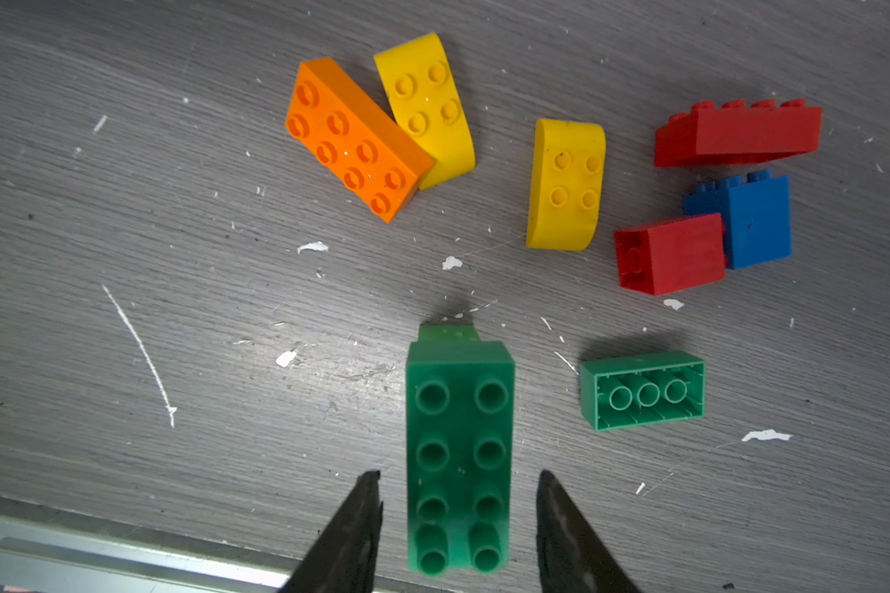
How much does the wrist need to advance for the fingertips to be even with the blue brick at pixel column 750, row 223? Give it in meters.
0.101 meters.
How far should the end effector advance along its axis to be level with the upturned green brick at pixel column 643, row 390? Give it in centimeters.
8.8 centimeters.
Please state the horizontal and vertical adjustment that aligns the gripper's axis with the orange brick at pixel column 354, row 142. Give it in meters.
0.050 meters to the left, 0.078 meters up.
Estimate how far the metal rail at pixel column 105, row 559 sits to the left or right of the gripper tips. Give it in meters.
0.212 meters to the left.
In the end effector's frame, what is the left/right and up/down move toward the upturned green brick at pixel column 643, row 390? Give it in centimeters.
10.1 centimeters to the right, 4.4 centimeters down.
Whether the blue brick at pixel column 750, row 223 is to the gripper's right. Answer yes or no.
Yes.
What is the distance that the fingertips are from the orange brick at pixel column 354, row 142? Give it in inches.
5.3 inches.
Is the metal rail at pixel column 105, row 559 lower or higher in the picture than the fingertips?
Lower.
